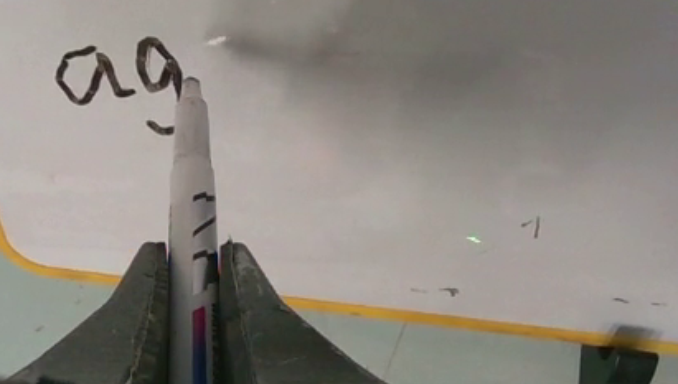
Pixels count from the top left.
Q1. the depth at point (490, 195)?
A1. It's roughly 0.222 m from the lens.

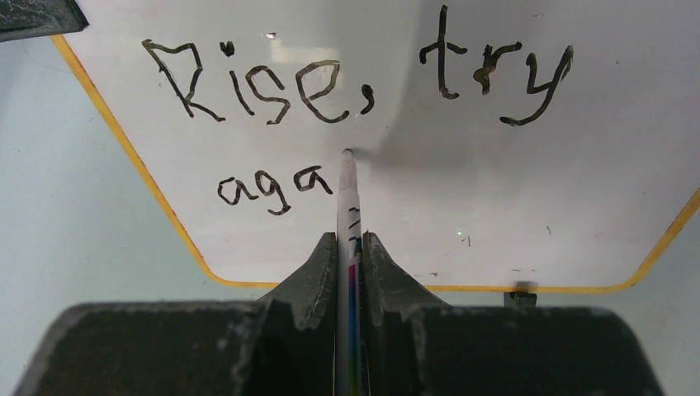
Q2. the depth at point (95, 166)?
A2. It's roughly 0.324 m from the lens.

